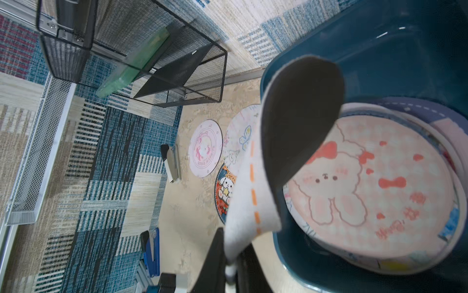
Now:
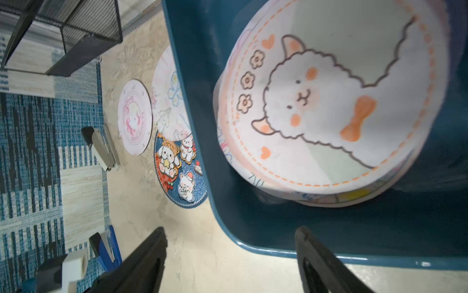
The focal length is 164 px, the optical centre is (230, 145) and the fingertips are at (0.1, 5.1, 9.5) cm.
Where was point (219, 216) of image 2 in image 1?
[280, 250]
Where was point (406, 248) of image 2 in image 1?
out of view
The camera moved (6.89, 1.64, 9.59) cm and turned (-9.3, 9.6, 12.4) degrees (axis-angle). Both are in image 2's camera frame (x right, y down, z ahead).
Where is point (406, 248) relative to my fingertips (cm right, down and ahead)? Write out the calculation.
Match in image 1: out of view, so can't triangulate
Depth by eye ~ 10.5 cm
Right of the camera ~ 11.3 cm
Down from the camera ~ 6.1 cm
From the fingertips = (right, down, depth) - fingertips = (11.3, 6.1, 10.5) - (0.1, 5.1, 9.5) = (11.2, 1.0, 1.0) cm
Between the fingers? no
